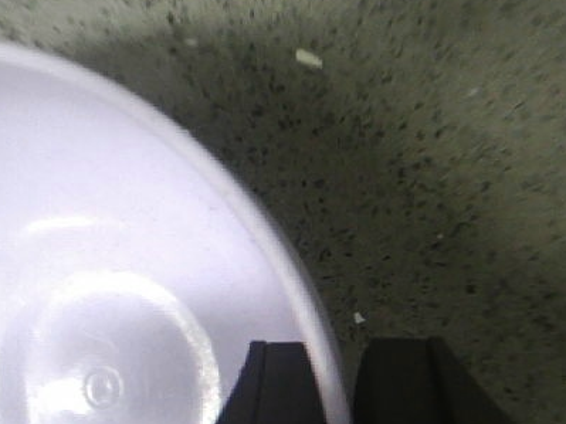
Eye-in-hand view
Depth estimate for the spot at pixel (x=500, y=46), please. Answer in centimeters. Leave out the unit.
19.0
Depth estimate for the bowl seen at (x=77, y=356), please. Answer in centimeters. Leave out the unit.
15.8
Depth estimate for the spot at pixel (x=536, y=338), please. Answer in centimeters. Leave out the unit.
18.4
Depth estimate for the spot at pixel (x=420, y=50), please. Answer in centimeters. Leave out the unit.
19.1
